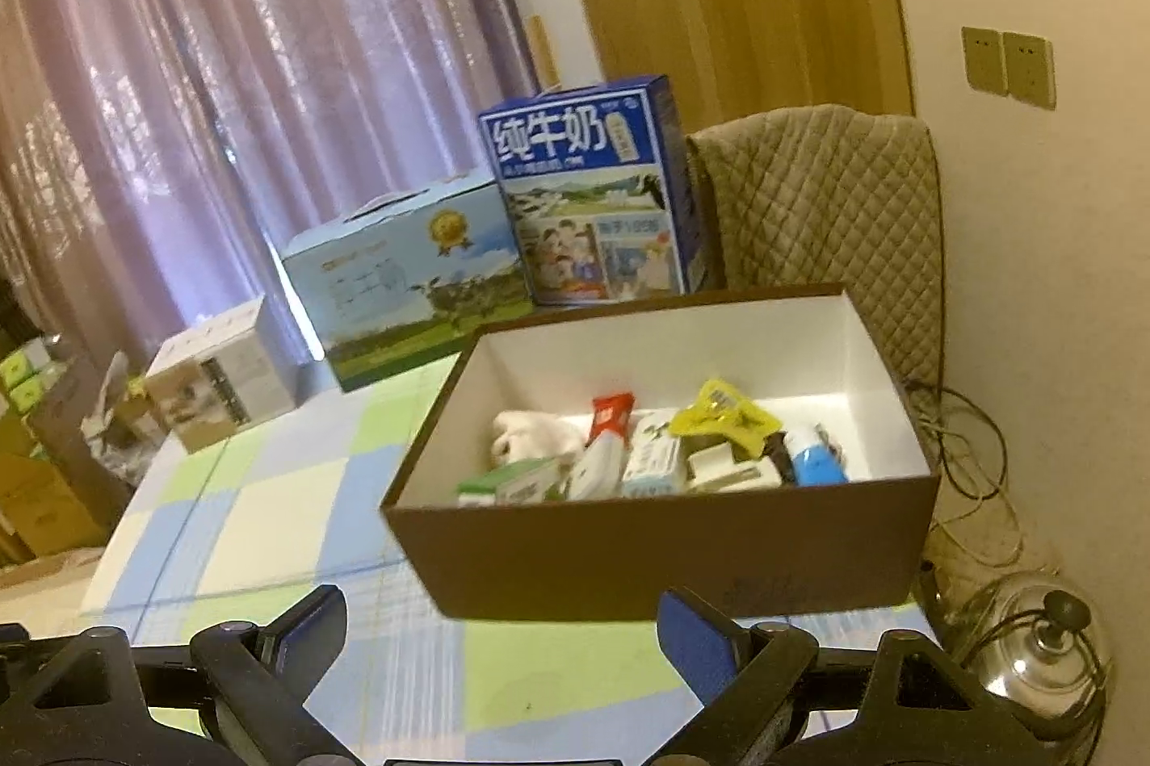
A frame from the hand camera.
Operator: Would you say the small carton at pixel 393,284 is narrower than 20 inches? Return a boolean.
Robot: true
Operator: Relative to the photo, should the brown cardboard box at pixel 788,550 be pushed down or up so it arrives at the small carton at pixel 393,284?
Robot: up
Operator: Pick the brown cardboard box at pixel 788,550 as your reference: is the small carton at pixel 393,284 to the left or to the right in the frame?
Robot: left
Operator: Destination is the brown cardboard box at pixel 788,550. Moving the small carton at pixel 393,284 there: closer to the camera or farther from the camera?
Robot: closer
